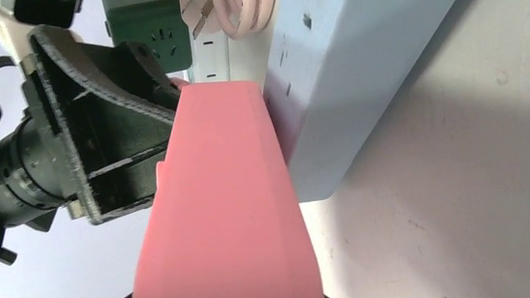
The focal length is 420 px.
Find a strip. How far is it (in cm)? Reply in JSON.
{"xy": [344, 64], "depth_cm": 10.6}
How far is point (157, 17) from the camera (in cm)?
30.6
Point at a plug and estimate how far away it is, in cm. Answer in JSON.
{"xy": [198, 7], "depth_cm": 27.6}
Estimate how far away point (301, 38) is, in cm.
11.4
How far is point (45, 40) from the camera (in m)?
0.21
